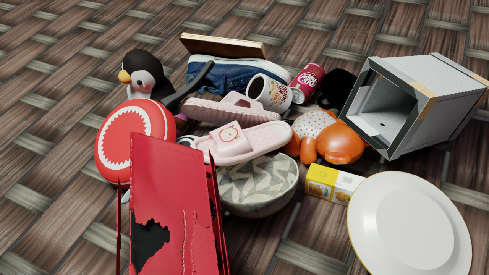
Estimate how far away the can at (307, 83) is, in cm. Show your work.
Edge pixels: (318, 63), (292, 102)
Real size ≈ 12.1 cm
Size in pixels = √((318 − 292)² + (102 − 63)²) = 47 px
Focal length ≈ 350 px
Depth = focal length × real size / size in pixels = 350 × 12.1 / 47 = 90.1 cm
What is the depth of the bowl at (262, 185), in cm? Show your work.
Edge pixels: (217, 185), (297, 185)
Real size ≈ 15.8 cm
Size in pixels = 297 − 217 = 80 px
Depth = focal length × real size / size in pixels = 350 × 15.8 / 80 = 69.1 cm
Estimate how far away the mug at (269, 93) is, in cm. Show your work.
Edge pixels: (248, 82), (290, 104)
Real size ≈ 11.8 cm
Size in pixels = √((290 − 248)² + (104 − 82)²) = 47 px
Depth = focal length × real size / size in pixels = 350 × 11.8 / 47 = 87.9 cm
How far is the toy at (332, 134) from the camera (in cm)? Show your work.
Edge pixels: (285, 145), (369, 145)
Real size ≈ 18.7 cm
Size in pixels = 369 − 285 = 84 px
Depth = focal length × real size / size in pixels = 350 × 18.7 / 84 = 77.9 cm
